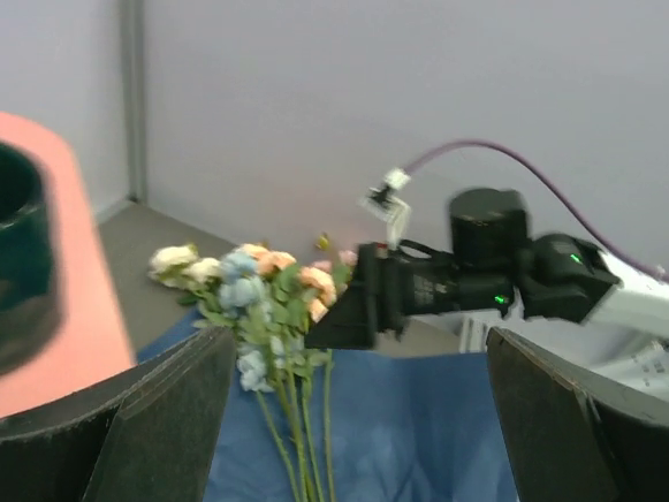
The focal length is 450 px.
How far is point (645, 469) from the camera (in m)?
0.065
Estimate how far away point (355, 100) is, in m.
0.723
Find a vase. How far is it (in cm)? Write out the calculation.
Position in the image: (29, 287)
Edges: (30, 159), (30, 359)
Apparent size = 359 - 159 = 200 px
Actual size ~ 9.7 cm
Distance = focal length * actual size / apparent size = 450 * 9.7 / 200 = 21.8 cm
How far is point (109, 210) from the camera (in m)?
0.863
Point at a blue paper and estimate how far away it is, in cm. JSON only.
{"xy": [426, 486], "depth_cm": 57.2}
